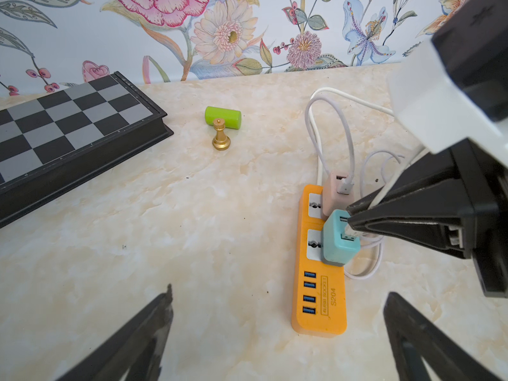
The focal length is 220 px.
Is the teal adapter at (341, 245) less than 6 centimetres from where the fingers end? no
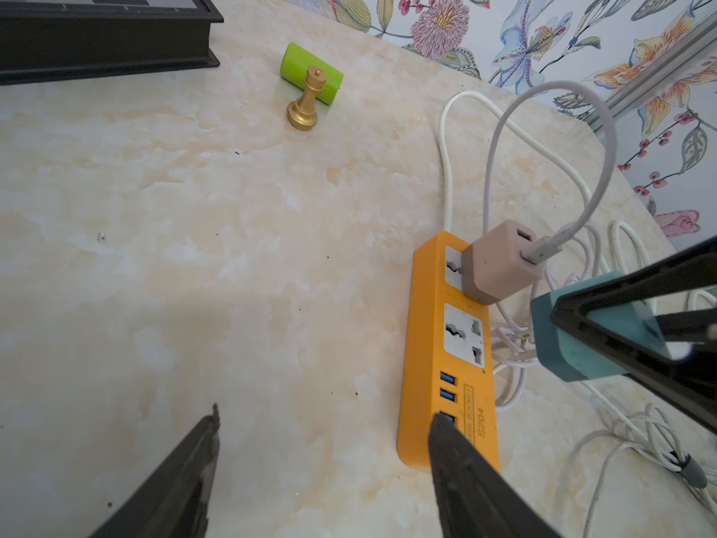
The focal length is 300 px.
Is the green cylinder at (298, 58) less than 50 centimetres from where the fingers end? yes
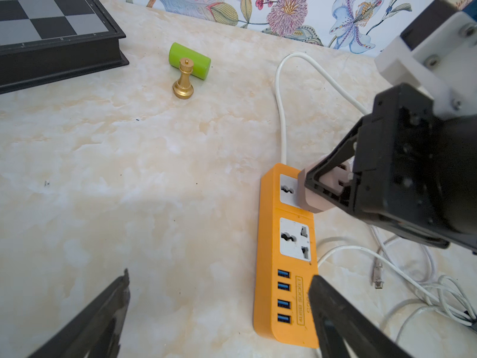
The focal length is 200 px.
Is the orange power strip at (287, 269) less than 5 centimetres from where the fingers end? no
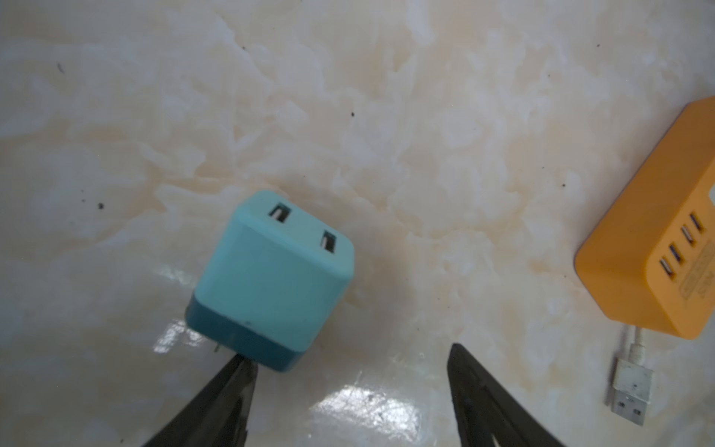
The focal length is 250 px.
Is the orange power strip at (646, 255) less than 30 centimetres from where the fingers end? yes
